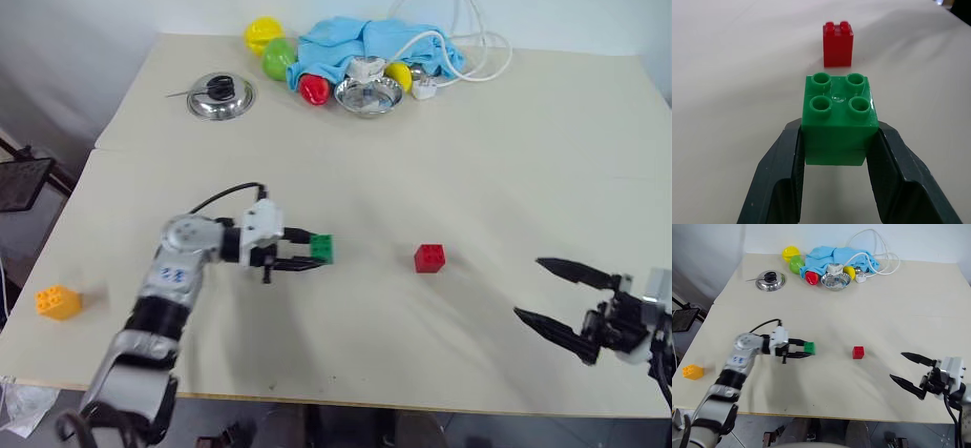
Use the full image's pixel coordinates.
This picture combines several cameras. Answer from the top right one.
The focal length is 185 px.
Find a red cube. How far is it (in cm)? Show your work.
Pixel: (837, 43)
Edges: (838, 24), (838, 67)
Apparent span = 67 - 24 = 43 px
True span ~ 5.2 cm
Depth = focal length * true span / apparent span = 185 * 5.2 / 43 = 22.4 cm
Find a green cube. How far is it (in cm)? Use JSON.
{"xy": [839, 122], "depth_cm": 7.8}
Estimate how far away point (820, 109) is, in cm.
8.5
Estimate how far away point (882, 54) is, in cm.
23.7
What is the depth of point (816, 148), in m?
0.088
